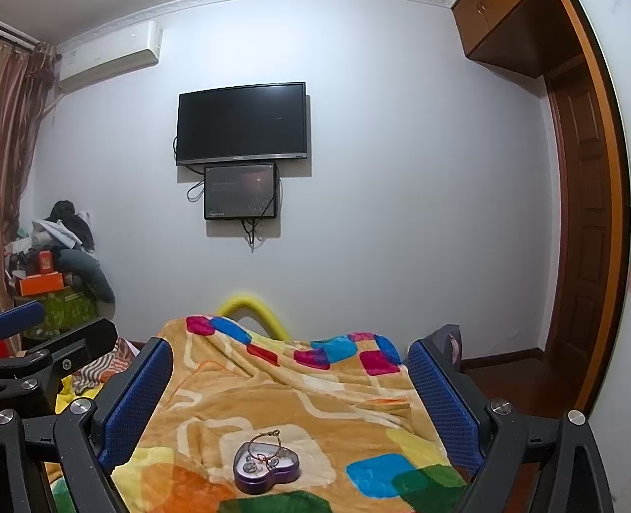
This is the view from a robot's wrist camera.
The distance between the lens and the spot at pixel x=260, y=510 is 0.30 m.
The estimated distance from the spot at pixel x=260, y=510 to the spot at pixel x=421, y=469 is 0.26 m.
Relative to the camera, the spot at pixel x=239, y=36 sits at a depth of 1.52 m.
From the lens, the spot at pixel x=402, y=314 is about 1.73 m away.
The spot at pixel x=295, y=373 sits 0.86 m from the camera.
